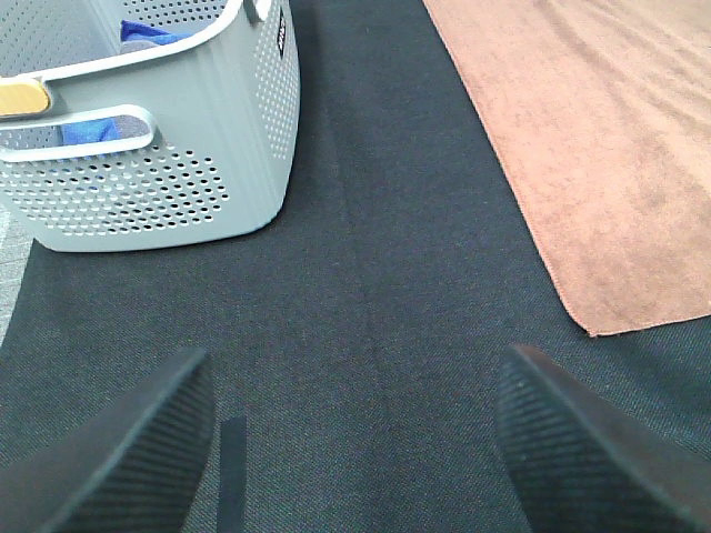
[request] Give me the direct distance from pixel <56, 83> to the basket at pixel <168, 179>.
A: 97 millimeters
B: 199 millimeters
[reply] A: 97 millimeters
[request] Give me the direct distance from pixel <557, 56> to pixel <373, 195>.
A: 149 millimeters
B: 490 millimeters
C: 888 millimeters
D: 270 millimeters
[reply] D: 270 millimeters
[request] Give me the direct distance from pixel <590, 274> to pixel <91, 70>.
A: 364 millimeters
B: 536 millimeters
[reply] A: 364 millimeters
[request] Give me the direct distance from pixel <107, 254> to pixel <26, 415>.
A: 73 millimeters
B: 281 millimeters
C: 552 millimeters
D: 143 millimeters
[reply] D: 143 millimeters
[request] If I'm looking through this camera, how far away is the basket at pixel <168, 179>?
A: 407 millimeters
B: 215 millimeters
[reply] A: 407 millimeters
[request] Is pixel <56, 83> at a shallower depth than pixel <107, 254>?
A: Yes
B: No
[reply] A: Yes
[request] Distance of pixel <557, 56> from camera < 1000 millimeters?
A: Yes
B: No
[reply] A: Yes
[request] I need to know which is nearer the camera, pixel <91, 70> or pixel <590, 274>.
A: pixel <91, 70>
B: pixel <590, 274>
[reply] A: pixel <91, 70>
